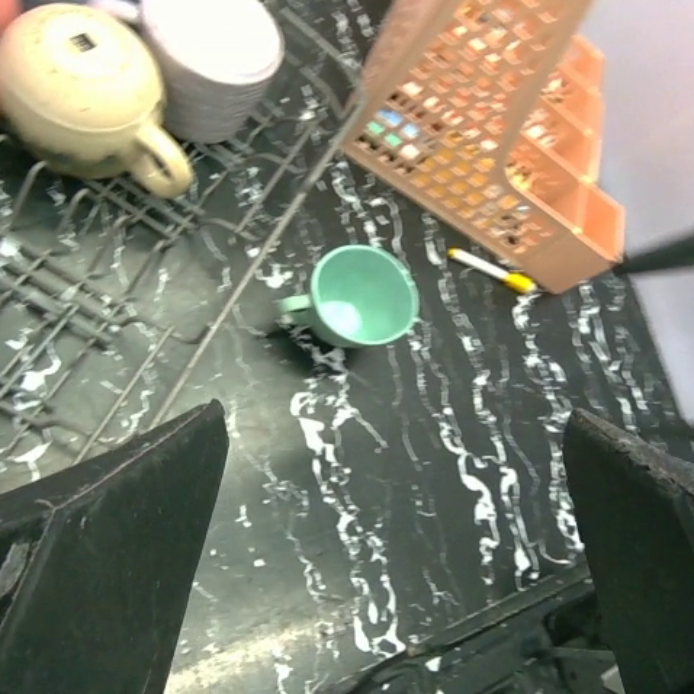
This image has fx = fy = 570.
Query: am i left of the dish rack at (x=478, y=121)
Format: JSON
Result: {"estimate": true}
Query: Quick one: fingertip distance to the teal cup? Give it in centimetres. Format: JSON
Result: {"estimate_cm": 36.3}
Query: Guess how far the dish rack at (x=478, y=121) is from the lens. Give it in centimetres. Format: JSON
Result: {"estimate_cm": 50.6}
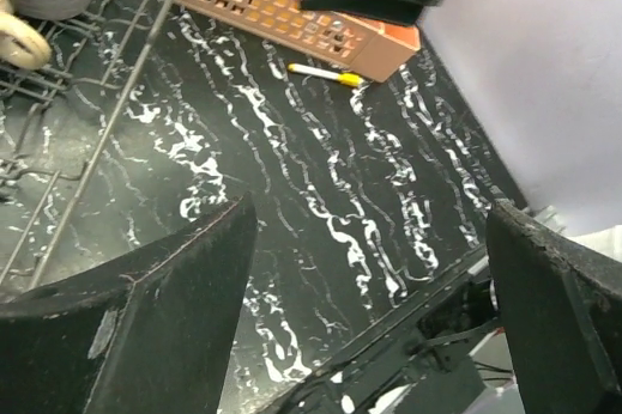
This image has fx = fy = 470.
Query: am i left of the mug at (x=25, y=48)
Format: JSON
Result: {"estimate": false}
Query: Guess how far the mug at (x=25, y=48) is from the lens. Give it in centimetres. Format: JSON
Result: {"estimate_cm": 39.8}
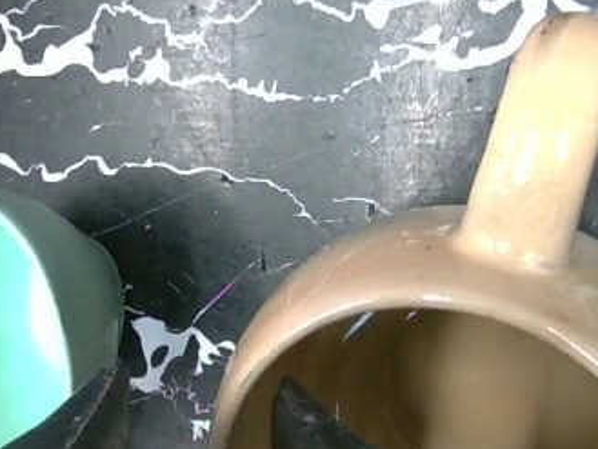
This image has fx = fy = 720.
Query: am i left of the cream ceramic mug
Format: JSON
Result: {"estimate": true}
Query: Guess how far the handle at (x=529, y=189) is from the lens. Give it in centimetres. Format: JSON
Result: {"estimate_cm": 11.3}
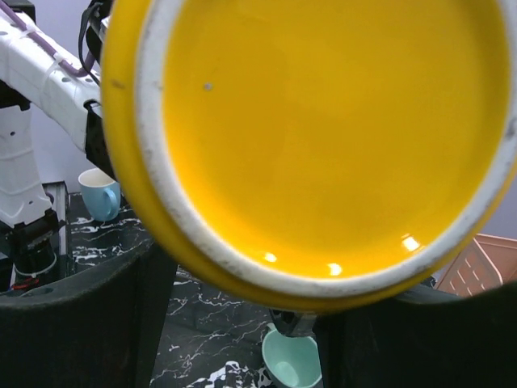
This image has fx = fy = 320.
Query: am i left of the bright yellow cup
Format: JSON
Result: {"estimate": true}
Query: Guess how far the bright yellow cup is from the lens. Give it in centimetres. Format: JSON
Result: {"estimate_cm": 6.2}
